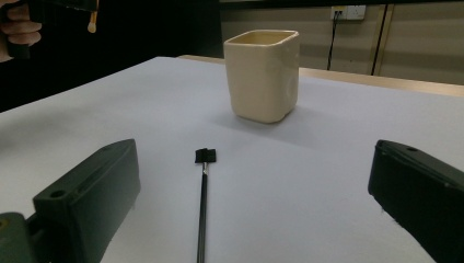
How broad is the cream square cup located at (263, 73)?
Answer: 98mm
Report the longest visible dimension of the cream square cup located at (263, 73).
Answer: 137mm
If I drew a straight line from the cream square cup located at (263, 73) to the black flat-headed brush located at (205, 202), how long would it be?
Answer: 165mm
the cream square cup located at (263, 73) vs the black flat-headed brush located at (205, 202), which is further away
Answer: the cream square cup
